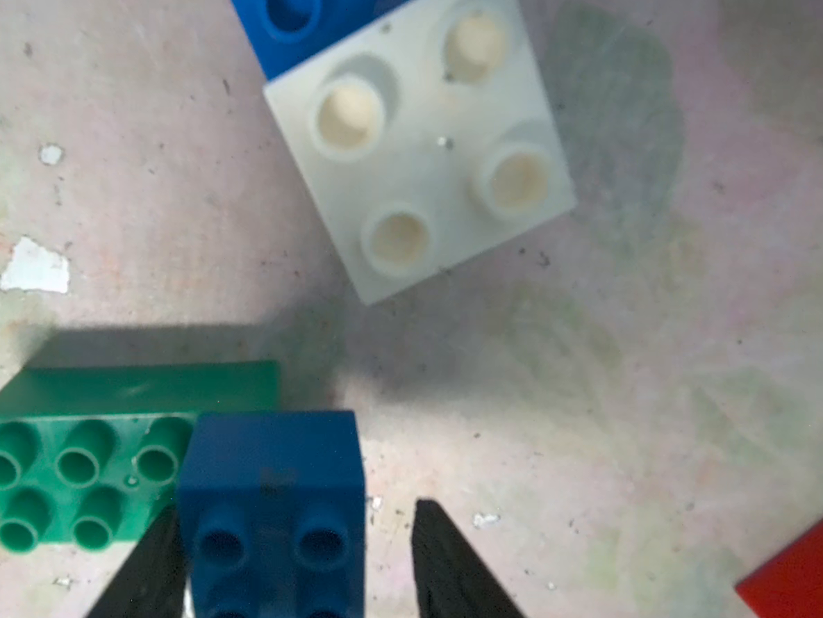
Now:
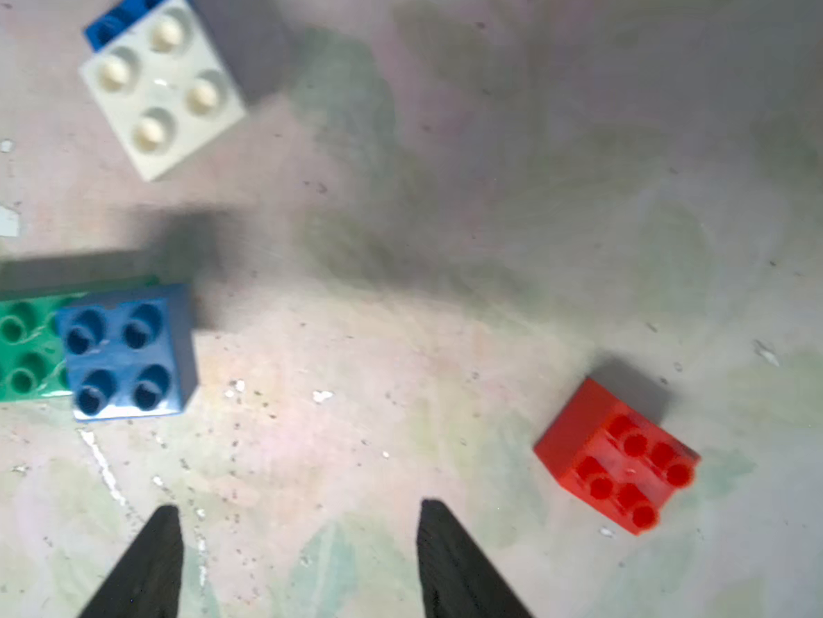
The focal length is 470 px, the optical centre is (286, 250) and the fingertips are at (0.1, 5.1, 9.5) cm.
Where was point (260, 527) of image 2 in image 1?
out of view
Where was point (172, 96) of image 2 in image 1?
[456, 166]
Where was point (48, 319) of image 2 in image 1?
[131, 451]
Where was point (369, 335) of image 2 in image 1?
[564, 453]
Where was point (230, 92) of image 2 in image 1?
[560, 167]
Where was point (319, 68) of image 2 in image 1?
[579, 78]
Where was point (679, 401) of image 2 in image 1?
out of view
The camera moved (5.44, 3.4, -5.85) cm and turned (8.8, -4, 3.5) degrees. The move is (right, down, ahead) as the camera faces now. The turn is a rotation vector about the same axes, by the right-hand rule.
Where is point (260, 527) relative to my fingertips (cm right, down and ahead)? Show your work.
Same point in image 1: out of view, so can't triangulate
Depth ~ 18.0 cm
Right of the camera ~ -1.0 cm
Down from the camera ~ 9.9 cm
From the fingertips = (right, down, depth) - fingertips = (-1.0, 9.9, 18.0) - (0.1, 5.1, 9.5) = (-1.1, 4.8, 8.5) cm
Between the fingers? no
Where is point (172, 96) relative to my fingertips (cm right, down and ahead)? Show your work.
Same point in image 1: (456, 166)
Lens distortion: small
Without the rotation = (456, 166) rotated by (-8.8, 4, -3.5) degrees = (487, 226)
Parallax in x = 487 - 172 = 315 px
Pixels from centre = 487 - 286 = 201 px
Depth = (focal length * move right - pixels from centre * move ahead) / parallax = (470 * 5.44 - 201 * (-5.85)) / 315 = (2556.8 - (-1175.85)) / 315 = 3732.65 / 315 = 11.8 cm
Right of the camera ~ -2.9 cm
Down from the camera ~ -3.6 cm
From the fingertips = (right, down, depth) - fingertips = (-2.9, -3.6, 11.8) - (0.1, 5.1, 9.5) = (-3.0, -8.7, 2.3) cm
Between the fingers? no
